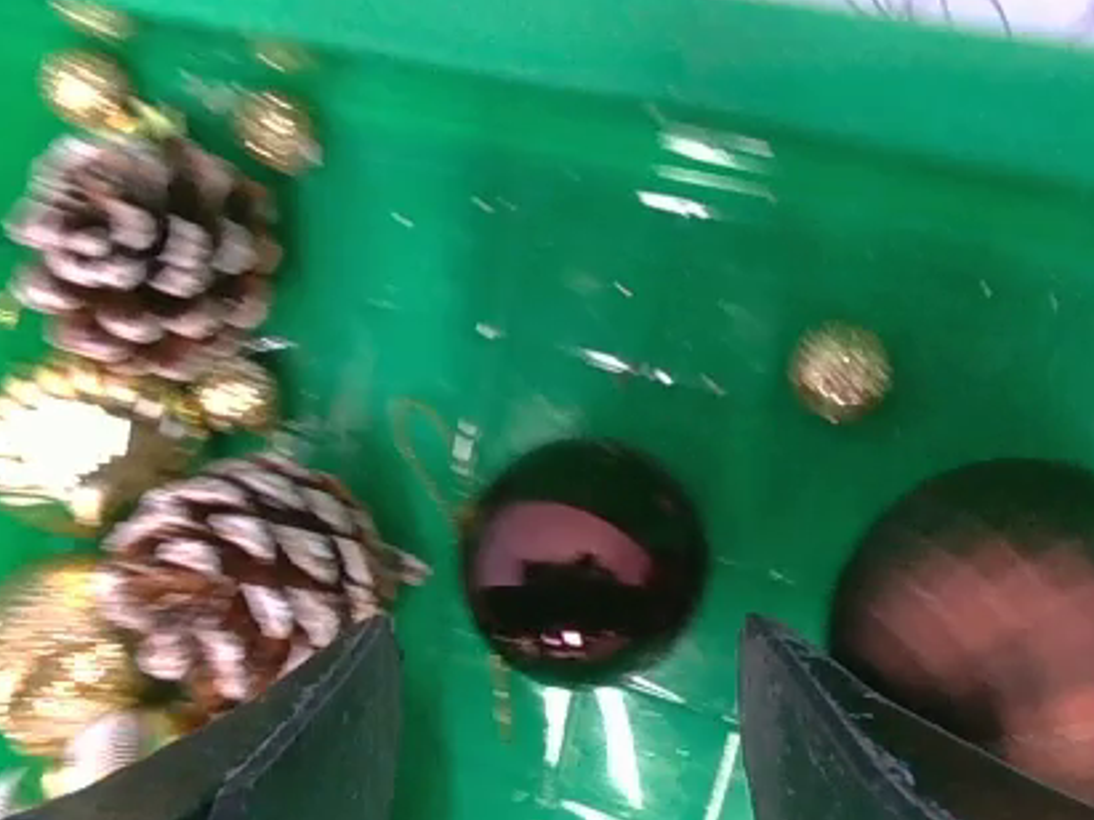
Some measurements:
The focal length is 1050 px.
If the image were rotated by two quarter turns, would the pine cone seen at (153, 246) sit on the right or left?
right
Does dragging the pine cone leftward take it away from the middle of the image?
yes
